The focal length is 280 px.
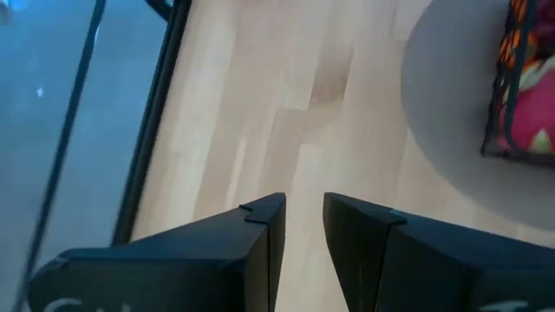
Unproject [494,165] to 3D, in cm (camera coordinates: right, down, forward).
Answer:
(26.8, 0.9, 34.6)

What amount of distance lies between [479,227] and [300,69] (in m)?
0.318

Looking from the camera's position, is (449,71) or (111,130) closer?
(449,71)

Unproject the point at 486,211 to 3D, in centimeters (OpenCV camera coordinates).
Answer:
(25.3, 6.5, 34.0)

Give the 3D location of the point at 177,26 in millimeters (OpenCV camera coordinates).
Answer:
(-177, -228, 481)

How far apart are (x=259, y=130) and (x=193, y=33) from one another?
0.220 m

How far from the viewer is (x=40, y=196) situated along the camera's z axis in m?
1.538

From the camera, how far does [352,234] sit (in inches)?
3.10

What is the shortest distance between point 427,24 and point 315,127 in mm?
216

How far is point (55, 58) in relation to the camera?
170.3cm

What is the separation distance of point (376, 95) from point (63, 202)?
1712 millimetres

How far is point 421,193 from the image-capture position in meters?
0.360

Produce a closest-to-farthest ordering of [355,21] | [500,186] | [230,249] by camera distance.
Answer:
[230,249] → [500,186] → [355,21]

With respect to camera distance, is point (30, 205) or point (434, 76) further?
point (30, 205)

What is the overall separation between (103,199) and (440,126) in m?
1.558

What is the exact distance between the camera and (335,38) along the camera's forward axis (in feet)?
1.393

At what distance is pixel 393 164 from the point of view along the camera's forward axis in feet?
1.230

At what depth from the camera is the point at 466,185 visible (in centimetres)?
34.9

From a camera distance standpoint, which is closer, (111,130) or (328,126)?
(328,126)

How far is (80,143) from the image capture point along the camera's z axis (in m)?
1.526

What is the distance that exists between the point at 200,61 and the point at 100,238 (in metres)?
1.323

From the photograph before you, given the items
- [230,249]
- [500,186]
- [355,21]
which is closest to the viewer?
[230,249]

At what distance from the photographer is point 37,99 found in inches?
65.97
